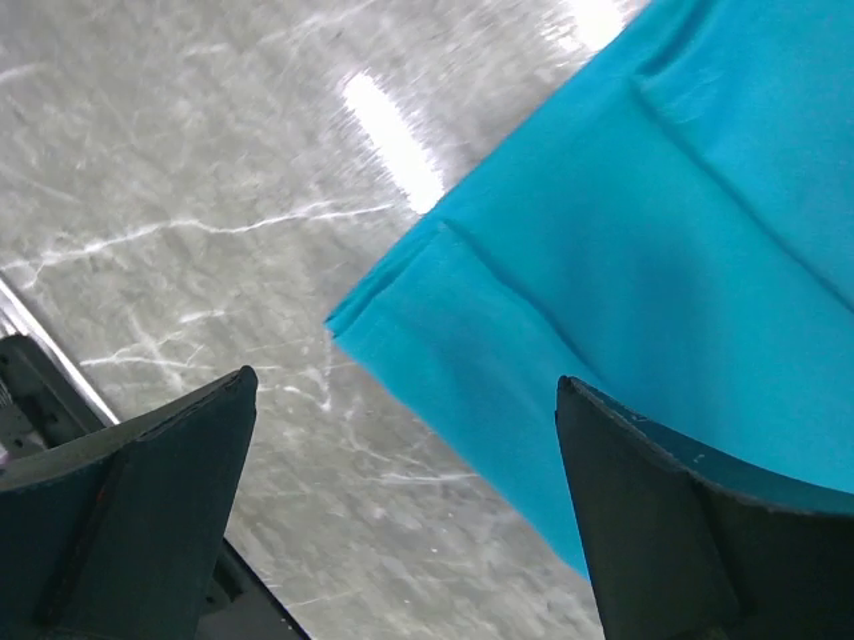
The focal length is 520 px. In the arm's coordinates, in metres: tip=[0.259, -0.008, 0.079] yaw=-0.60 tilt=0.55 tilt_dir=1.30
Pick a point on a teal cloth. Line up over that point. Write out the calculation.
Teal cloth: pixel (650, 246)
Going straight down, the gripper lands at: (443, 312)
Gap right in the picture: about 0.073 m
Gap up in the picture: about 0.029 m
Picture right, in the arm's axes = (cos(yaw), sin(yaw)) = (cos(-0.60), sin(-0.60)) = (0.825, -0.565)
Picture up, in the arm's axes = (-sin(yaw), cos(yaw)) = (0.565, 0.825)
Move = gap right * picture right + gap up * picture up = 0.073 * (0.825, -0.565) + 0.029 * (0.565, 0.825) = (0.077, -0.017) m
Target = tip + move = (0.259, -0.008) + (0.077, -0.017) = (0.336, -0.025) m
Distance to move = sqrt(0.077^2 + (-0.017)^2) = 0.079 m
Already lined up (within 0.02 m)? 0.079 >= 0.02, so no
